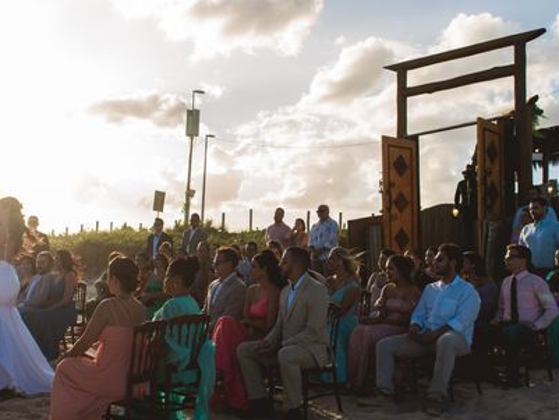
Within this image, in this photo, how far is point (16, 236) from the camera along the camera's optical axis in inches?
295

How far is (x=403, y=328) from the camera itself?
283 inches

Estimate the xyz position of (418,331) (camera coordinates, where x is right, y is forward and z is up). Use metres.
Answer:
(1.27, 6.82, -1.10)

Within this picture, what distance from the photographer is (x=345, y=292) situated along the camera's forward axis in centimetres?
764

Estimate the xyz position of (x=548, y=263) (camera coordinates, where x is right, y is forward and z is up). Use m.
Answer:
(3.19, 8.85, -0.63)

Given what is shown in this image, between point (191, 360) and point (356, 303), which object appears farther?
point (356, 303)

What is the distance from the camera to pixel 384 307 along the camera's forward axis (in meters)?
7.43

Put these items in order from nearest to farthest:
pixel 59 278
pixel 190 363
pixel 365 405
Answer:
pixel 190 363, pixel 365 405, pixel 59 278

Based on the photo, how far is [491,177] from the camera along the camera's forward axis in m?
11.2

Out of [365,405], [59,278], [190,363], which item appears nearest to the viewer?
[190,363]

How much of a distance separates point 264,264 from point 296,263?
482 millimetres

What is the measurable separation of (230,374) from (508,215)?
653 cm

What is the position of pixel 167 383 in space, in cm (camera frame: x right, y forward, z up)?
(-81, 546, -125)

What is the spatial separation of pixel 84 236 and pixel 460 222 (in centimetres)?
2059

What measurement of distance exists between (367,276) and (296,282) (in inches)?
312

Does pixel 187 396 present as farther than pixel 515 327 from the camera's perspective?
No

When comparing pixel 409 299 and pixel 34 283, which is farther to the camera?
pixel 34 283

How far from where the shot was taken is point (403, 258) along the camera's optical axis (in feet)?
24.2

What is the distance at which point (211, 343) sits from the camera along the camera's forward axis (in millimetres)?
5886

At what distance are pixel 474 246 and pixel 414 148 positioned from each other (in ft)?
7.30

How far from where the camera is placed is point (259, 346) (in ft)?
20.7

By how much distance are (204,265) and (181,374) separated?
7.66 metres

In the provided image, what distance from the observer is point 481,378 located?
7597 mm
